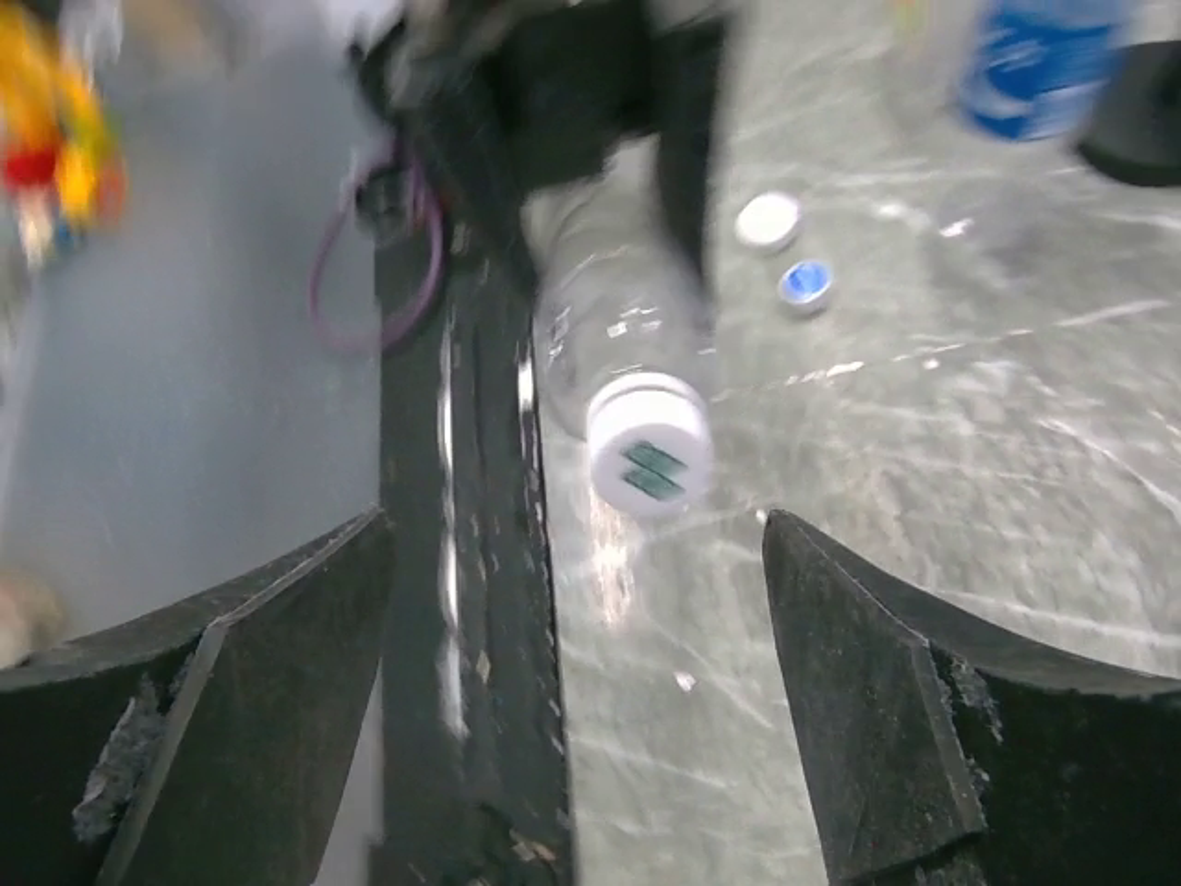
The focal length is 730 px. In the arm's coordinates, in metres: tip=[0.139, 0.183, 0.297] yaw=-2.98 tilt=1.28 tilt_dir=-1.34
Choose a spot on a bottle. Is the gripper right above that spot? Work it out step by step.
Bottle: pixel (624, 333)
Where the gripper would land: (720, 667)
Gap right in the picture ~ 0.004 m
Gap up in the picture ~ 0.062 m
Picture right, in the arm's axes = (cos(yaw), sin(yaw)) = (cos(-2.98), sin(-2.98)) = (-0.987, -0.161)
Picture up, in the arm's axes = (-sin(yaw), cos(yaw)) = (0.161, -0.987)
Move = gap right * picture right + gap up * picture up = 0.004 * (-0.987, -0.161) + 0.062 * (0.161, -0.987) = (0.006, -0.062) m
Target = tip + move = (0.139, 0.183) + (0.006, -0.062) = (0.145, 0.121) m
Distance to move = sqrt(0.006**2 + (-0.062)**2) = 0.062 m
Lined up (within 0.02 m)? 0.062 >= 0.02, so no
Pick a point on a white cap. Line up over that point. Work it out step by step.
White cap: pixel (650, 443)
Where the gripper would land: (720, 667)
Gap right in the picture ~ 0.013 m (measured parallel to the ground, though from here the point appears left of the landing spot)
Gap up in the picture ~ 0.025 m
Picture right, in the arm's axes = (cos(yaw), sin(yaw)) = (cos(-2.98), sin(-2.98)) = (-0.987, -0.161)
Picture up, in the arm's axes = (-sin(yaw), cos(yaw)) = (0.161, -0.987)
Move = gap right * picture right + gap up * picture up = 0.013 * (-0.987, -0.161) + 0.025 * (0.161, -0.987) = (-0.009, -0.027) m
Target = tip + move = (0.139, 0.183) + (-0.009, -0.027) = (0.130, 0.156) m
Distance to move = sqrt((-0.009)**2 + (-0.027)**2) = 0.028 m
Lined up before the move (within 0.02 m)? 0.028 >= 0.02, so no
